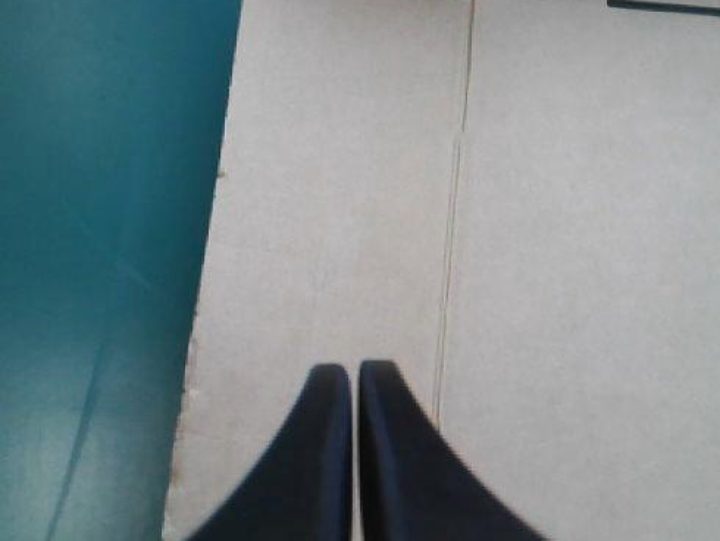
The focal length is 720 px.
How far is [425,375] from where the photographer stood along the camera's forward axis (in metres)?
0.291

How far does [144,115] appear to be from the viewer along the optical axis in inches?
11.95

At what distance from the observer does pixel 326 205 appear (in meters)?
0.288

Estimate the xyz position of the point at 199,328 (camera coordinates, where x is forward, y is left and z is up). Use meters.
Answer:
(0.265, 0.058, -0.021)

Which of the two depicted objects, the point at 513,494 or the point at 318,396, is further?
the point at 513,494

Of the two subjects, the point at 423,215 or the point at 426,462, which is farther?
the point at 423,215

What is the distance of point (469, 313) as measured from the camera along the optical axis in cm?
29.5

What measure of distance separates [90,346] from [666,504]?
231 millimetres

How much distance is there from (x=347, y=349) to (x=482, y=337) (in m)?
0.055

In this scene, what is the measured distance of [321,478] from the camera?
0.083 meters

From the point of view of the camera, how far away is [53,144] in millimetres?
302

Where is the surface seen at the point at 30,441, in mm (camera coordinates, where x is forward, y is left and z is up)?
(288, 128, -66)

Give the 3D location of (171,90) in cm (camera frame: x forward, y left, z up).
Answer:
(30.5, 8.0, 7.7)

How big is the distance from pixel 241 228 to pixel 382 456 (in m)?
0.197

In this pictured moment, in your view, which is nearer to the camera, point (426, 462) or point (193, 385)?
point (426, 462)

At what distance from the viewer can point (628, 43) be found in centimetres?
30.7

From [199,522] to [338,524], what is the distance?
7.67 inches

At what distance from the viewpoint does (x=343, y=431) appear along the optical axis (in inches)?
3.73

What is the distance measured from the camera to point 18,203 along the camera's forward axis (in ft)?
0.980

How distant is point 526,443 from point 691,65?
0.171 meters

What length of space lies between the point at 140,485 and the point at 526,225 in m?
0.184
